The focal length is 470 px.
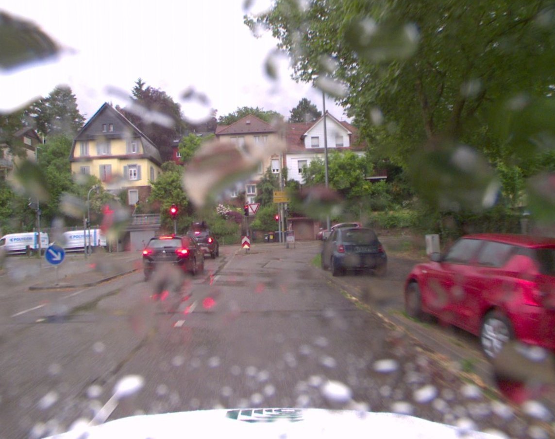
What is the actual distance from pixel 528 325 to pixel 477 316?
1.67ft

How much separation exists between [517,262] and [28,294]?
498 inches

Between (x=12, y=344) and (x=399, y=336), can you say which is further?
(x=12, y=344)

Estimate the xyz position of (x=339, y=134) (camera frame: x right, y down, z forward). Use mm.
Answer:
(7701, -10550, 60381)

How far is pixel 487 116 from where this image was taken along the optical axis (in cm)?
2441

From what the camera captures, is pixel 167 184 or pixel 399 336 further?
pixel 167 184

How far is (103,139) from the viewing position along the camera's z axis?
59.0 metres

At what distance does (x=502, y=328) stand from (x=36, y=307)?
1242 centimetres

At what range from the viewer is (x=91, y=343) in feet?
44.2

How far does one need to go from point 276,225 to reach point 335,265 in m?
37.4

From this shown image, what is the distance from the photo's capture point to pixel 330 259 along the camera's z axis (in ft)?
51.0

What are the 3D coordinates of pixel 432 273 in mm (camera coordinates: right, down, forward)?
(2267, 783, 7019)

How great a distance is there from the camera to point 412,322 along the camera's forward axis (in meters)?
7.23

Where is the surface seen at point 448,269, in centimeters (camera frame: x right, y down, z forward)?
(236, 69, 665)

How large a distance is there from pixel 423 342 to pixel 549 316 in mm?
1858

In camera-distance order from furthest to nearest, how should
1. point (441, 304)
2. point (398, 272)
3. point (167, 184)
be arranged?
point (167, 184), point (398, 272), point (441, 304)

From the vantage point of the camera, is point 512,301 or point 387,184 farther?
point 387,184

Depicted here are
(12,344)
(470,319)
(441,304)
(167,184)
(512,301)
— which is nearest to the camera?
(512,301)

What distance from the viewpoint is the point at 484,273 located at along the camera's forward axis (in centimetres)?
525

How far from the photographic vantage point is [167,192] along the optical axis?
52.1 m

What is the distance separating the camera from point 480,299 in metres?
5.27

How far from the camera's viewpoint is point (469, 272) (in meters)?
6.01

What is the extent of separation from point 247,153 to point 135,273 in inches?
1717
